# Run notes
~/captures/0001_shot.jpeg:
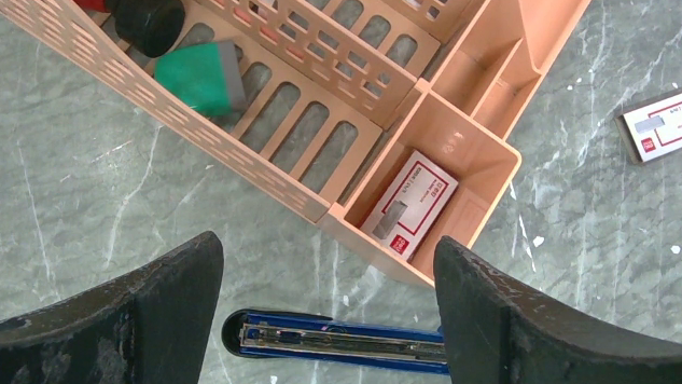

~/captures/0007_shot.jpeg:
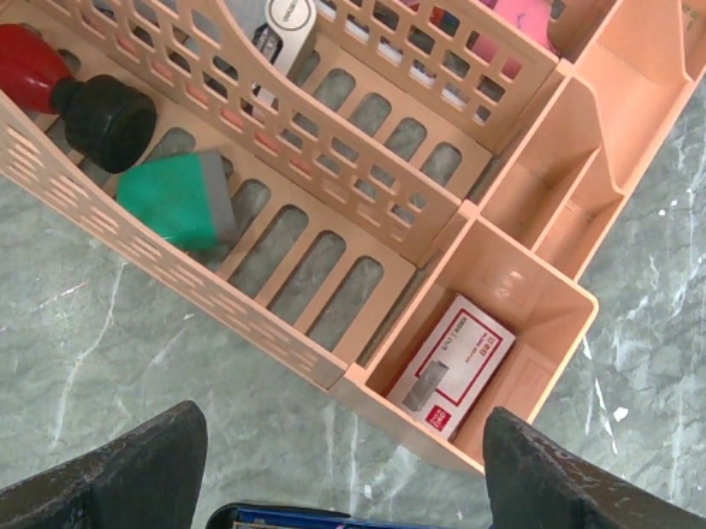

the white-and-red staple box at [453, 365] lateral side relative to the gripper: right
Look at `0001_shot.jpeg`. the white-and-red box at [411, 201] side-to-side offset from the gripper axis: 0.048 m right
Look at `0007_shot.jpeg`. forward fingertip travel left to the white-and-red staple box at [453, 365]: 0.104 m
